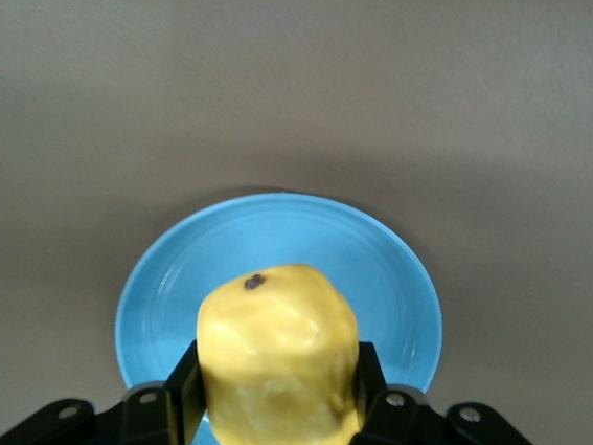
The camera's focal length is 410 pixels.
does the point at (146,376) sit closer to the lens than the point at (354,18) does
no
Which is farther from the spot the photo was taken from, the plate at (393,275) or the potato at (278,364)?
plate
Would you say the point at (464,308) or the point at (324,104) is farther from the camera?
point at (464,308)
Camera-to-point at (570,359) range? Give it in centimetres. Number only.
27.9
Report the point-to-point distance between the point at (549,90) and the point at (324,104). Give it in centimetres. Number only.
13.0
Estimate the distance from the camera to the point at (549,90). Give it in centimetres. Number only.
22.4
